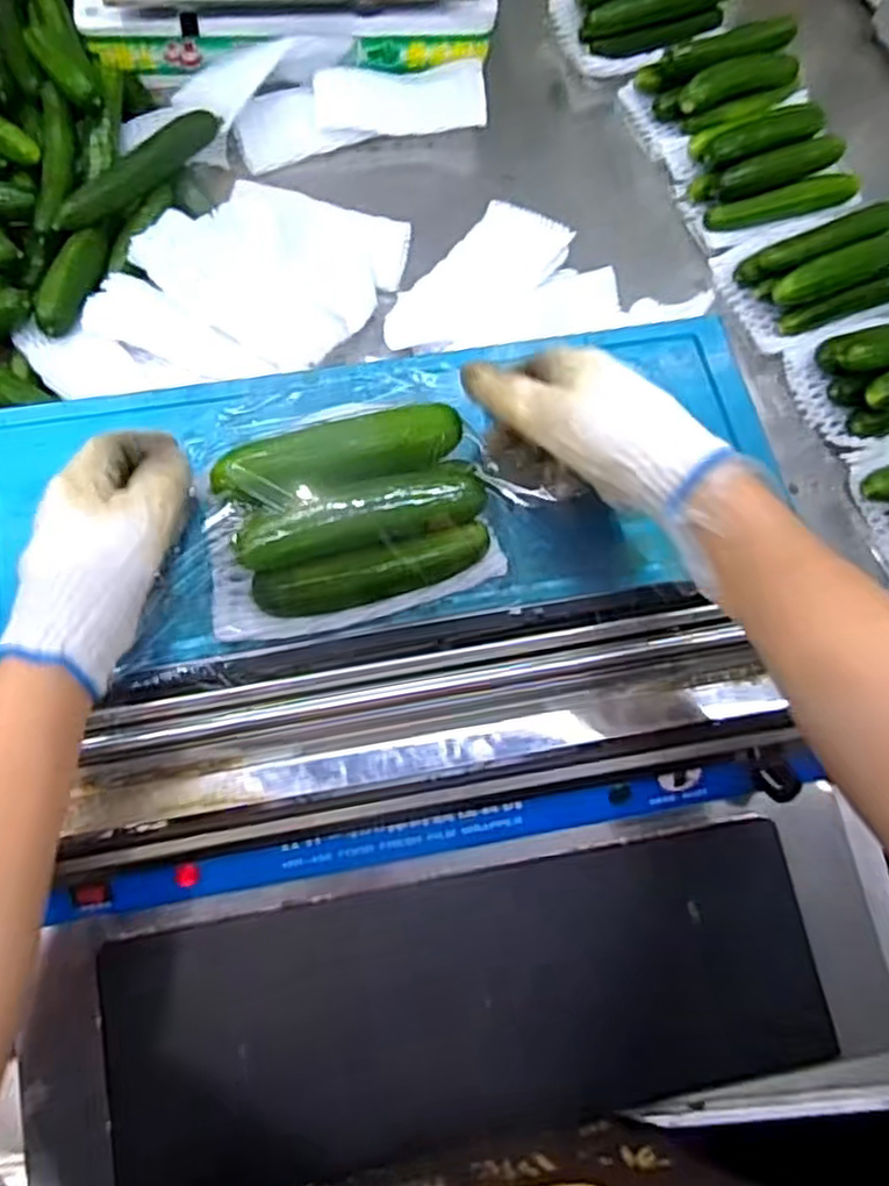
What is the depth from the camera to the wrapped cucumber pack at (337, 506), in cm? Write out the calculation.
Edge pixels: (211, 556), (487, 487)
Real span across the line of sight ≈ 14.9 cm
Apparent span = √((487 - 211)² + (556 - 487)²) = 284 px
Focal length ≈ 810 px
Depth = focal length × real span / apparent span = 810 × 14.9 / 284 = 42.5 cm
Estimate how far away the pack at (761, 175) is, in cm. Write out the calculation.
Edge pixels: (686, 188), (844, 146)
Real span across the line of sight ≈ 15.2 cm
Apparent span = √((844 - 686)² + (188 - 146)²) = 163 px
Depth = focal length × real span / apparent span = 810 × 15.2 / 163 = 75.5 cm
